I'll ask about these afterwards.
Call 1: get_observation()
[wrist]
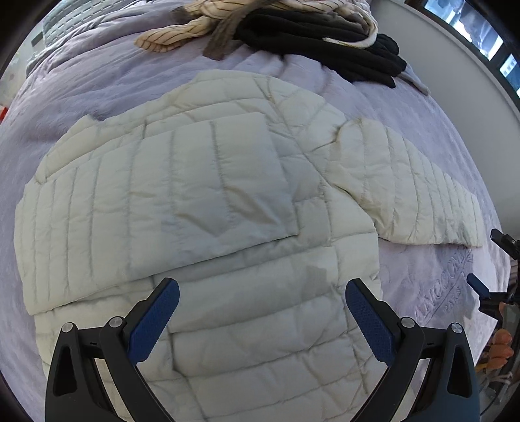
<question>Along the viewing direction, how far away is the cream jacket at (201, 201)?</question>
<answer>152mm.</answer>
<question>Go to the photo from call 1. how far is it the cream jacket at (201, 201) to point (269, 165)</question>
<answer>65mm.</answer>
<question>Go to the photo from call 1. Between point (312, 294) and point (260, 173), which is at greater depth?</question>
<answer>Point (260, 173).</answer>
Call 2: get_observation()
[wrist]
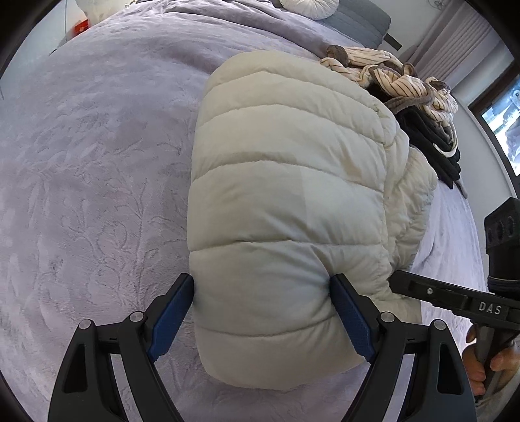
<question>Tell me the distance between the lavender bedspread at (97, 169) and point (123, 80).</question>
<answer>192mm.</answer>
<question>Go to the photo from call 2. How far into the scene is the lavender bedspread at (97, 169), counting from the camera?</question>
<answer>155mm.</answer>
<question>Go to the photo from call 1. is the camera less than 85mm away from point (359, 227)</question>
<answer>No.</answer>
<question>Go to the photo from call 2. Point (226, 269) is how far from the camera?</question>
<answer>96mm.</answer>
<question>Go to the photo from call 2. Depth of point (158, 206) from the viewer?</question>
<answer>169mm.</answer>
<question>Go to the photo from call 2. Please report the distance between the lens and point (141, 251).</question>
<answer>146mm.</answer>
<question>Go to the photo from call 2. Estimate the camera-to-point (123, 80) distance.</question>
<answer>207mm.</answer>
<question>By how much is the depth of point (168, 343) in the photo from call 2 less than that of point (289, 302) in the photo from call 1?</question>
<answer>65mm.</answer>
